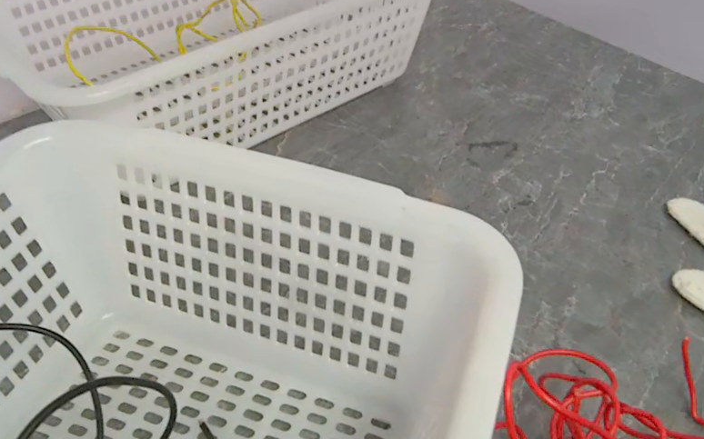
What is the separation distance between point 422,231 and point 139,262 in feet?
0.546

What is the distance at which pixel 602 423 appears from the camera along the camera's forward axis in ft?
0.977

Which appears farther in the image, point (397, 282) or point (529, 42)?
point (529, 42)

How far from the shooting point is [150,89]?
38.4 centimetres

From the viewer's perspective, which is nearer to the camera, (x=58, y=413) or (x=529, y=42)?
(x=58, y=413)

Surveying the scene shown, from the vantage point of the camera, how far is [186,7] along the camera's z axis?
2.036ft

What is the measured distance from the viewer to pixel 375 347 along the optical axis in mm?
312

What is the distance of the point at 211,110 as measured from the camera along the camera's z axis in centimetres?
42.8

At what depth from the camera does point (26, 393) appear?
0.320 m

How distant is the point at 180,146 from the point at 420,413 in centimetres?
17.2

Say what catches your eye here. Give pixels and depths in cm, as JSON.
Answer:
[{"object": "table", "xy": [623, 123], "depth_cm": 52.3}]

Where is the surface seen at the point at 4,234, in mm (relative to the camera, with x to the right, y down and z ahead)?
(-172, 8, 311)

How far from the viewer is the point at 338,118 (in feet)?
1.738

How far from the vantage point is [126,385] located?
328 millimetres

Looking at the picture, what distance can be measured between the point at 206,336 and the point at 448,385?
0.160 m

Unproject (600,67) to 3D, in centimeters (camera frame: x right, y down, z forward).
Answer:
(24.2, -13.6, 59.5)

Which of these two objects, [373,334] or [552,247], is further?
[552,247]

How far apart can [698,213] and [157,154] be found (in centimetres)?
36.4
